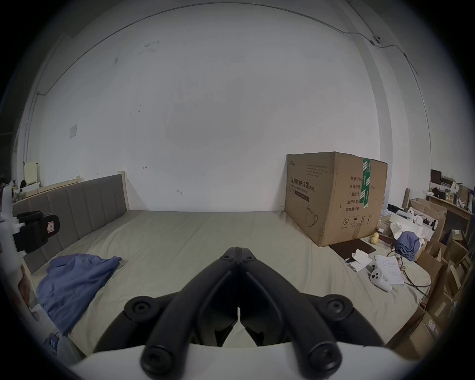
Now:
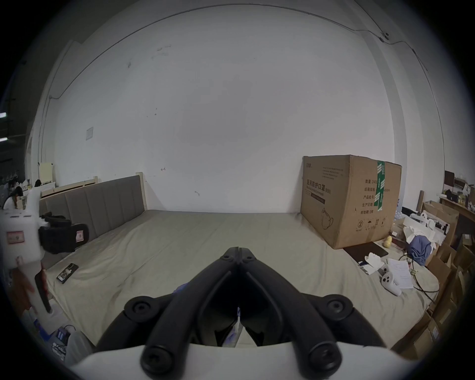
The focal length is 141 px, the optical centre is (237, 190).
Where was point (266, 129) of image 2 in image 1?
[250, 127]
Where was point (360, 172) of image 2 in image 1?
[345, 169]
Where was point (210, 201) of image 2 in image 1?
[193, 200]
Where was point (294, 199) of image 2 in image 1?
[278, 197]
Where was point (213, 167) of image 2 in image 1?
[195, 165]
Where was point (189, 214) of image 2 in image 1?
[172, 213]
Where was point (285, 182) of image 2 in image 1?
[268, 180]
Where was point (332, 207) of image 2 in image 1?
[317, 205]
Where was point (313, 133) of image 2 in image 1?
[297, 132]
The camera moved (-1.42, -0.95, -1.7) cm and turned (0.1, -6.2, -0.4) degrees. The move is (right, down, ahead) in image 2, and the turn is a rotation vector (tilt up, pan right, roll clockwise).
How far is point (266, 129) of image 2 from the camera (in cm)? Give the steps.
In image 1: (250, 127)
Lens distortion: small
Corrected for the turn = (250, 127) rotated by (-0.1, 6.2, 0.4) degrees = (266, 126)
Parallax in y = 126 - 129 = -3 px, too small to triangulate
Depth ≈ 107.2 cm
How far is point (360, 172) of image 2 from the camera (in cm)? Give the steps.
In image 1: (345, 169)
Lens distortion: too large to triangulate
Depth ≈ 51.0 cm
